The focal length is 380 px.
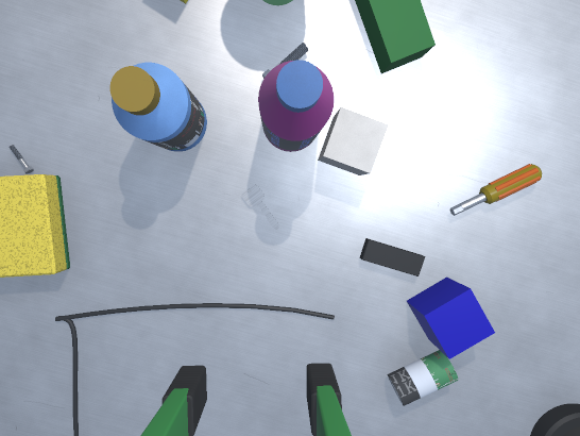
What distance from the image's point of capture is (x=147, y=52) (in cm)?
37.6

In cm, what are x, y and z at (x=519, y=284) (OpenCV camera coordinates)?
(24.3, 7.0, 40.6)

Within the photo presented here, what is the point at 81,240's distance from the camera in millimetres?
385

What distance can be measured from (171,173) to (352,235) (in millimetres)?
193

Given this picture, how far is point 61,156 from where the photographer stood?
37.9cm

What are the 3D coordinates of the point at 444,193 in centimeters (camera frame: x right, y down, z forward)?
(15.8, -2.5, 39.7)

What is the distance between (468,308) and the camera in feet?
1.16

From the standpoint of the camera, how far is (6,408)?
0.39 metres

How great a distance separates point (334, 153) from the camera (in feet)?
1.13

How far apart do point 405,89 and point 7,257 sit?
1.361 ft

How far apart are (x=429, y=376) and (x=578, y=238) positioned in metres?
0.21

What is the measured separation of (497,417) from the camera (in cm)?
41.5

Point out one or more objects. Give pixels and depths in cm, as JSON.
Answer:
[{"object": "bolt", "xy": [292, 55], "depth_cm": 37.1}, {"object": "cube", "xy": [353, 141], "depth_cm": 34.5}, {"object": "block", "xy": [392, 257], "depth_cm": 38.6}, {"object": "battery", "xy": [423, 378], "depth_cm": 37.7}, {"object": "bottle", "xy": [296, 99], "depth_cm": 25.0}]

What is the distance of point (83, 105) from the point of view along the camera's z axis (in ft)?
1.24

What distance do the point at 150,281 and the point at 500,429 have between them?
41.1 centimetres
